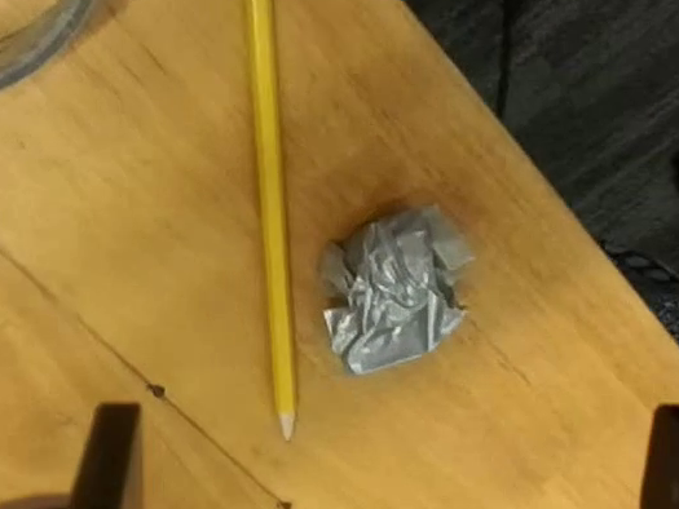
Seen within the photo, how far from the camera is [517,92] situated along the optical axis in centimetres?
129.5

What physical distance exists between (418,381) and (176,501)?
98 millimetres

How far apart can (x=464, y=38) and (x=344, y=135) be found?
988mm

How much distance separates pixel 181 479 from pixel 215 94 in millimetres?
140

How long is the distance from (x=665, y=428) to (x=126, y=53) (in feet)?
0.628

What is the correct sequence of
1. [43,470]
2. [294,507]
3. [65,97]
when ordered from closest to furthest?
[65,97] < [43,470] < [294,507]

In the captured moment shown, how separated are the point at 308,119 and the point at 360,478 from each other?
0.447 feet

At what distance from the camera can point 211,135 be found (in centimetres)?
29.7

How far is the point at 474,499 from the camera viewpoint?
0.364 metres

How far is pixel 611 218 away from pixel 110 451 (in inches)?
52.15

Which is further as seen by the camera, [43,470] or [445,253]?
[43,470]

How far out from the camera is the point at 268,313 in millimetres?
321

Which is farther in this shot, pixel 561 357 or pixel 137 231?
pixel 561 357

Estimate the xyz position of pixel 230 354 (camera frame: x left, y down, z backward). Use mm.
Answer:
(38, 35, -324)

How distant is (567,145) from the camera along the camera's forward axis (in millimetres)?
1336

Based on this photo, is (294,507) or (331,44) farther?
(294,507)

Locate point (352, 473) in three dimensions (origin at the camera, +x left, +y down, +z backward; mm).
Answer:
(-4, 81, -350)

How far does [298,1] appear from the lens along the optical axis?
28.9cm

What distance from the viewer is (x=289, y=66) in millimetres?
296

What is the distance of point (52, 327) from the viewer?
308 millimetres

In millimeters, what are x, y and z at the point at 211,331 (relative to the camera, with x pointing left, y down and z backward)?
(44, 26, -320)

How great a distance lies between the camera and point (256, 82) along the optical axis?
0.288 m

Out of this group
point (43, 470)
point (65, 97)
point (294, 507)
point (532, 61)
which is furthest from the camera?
point (532, 61)
